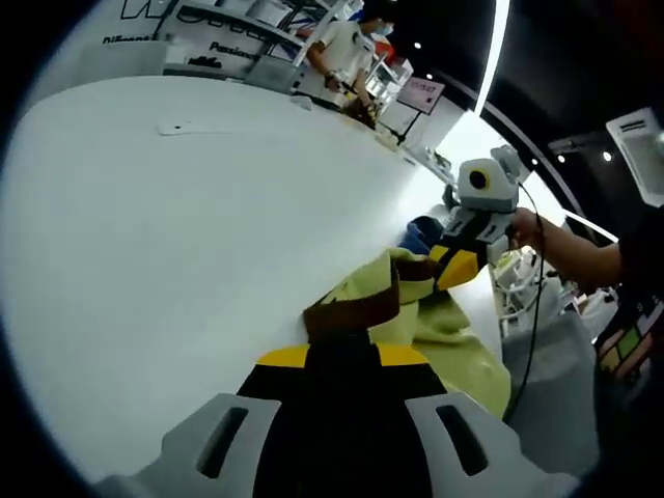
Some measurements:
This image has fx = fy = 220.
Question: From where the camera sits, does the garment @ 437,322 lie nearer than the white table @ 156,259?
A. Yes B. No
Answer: B

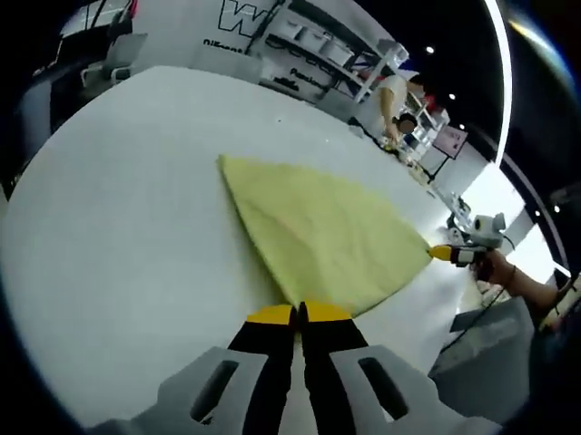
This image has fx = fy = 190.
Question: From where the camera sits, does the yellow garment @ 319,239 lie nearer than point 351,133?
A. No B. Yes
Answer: B

